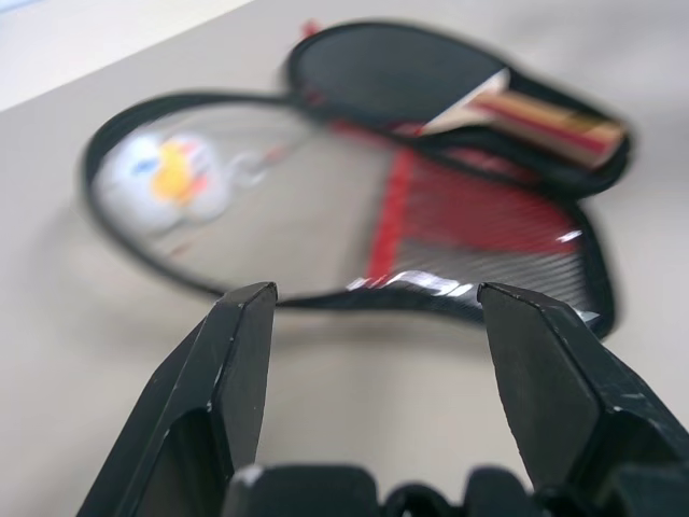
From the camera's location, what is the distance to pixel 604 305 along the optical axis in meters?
0.21

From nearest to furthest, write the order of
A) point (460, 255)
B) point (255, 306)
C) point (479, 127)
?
point (255, 306)
point (460, 255)
point (479, 127)

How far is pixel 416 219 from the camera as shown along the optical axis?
23.4cm

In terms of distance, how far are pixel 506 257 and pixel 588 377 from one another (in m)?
0.17

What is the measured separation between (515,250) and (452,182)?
0.06m

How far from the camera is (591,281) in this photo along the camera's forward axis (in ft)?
0.72

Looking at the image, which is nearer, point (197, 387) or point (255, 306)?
point (197, 387)

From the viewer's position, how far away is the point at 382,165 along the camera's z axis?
0.928 feet

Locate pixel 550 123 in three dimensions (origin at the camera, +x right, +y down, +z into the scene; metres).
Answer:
(0.139, -0.092, 0.281)

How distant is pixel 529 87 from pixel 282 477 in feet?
1.19

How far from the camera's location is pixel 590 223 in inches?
9.64

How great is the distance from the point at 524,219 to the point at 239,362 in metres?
0.22

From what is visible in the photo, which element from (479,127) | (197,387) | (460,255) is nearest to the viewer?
(197,387)

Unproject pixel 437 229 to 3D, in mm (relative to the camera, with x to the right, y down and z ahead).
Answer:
(51, -17, 232)

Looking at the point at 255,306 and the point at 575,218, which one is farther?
the point at 575,218

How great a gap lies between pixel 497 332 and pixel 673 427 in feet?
0.13

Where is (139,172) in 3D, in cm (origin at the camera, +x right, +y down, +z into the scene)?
(-10.6, -4.6, 21.9)

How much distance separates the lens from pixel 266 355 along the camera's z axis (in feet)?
0.30

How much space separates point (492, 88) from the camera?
338 millimetres

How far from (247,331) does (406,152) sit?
0.722 feet

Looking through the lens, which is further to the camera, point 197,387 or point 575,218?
point 575,218

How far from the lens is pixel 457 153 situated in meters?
0.27

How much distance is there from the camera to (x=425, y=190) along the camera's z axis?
0.25 m
